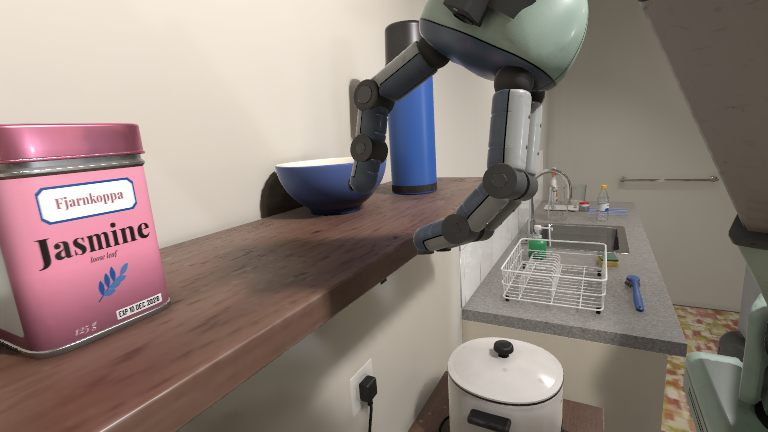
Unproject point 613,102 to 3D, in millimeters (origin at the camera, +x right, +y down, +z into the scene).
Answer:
(1812, -896, 3115)

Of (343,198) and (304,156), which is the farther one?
(304,156)

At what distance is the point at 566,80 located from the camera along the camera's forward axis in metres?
3.236

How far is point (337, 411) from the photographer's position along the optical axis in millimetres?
712

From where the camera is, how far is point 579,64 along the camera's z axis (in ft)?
10.399

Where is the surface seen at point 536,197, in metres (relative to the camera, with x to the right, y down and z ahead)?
(1.096, -0.133, 2.835)

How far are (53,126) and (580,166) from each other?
3634 millimetres

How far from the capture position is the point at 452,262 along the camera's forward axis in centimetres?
125.0

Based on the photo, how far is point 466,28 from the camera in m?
0.197

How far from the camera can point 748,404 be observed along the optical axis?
1.886 feet

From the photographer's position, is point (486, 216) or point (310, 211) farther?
point (310, 211)

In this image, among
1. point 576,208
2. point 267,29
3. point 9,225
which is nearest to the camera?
point 9,225

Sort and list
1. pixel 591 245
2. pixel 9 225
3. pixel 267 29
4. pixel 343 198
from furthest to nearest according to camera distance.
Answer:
pixel 591 245 > pixel 267 29 > pixel 343 198 > pixel 9 225

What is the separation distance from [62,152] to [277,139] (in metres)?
0.363

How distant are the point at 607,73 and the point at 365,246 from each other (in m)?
3.449

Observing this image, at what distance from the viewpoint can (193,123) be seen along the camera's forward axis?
0.439 metres

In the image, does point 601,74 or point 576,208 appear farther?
point 601,74

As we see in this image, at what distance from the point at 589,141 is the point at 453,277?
2600mm

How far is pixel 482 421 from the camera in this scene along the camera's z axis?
75.6 centimetres

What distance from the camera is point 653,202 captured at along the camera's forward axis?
3.128m

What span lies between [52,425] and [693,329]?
3.617m

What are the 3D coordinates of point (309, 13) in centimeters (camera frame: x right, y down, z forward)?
(-11.4, -30.9, 60.2)

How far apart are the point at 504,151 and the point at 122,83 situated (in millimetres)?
367
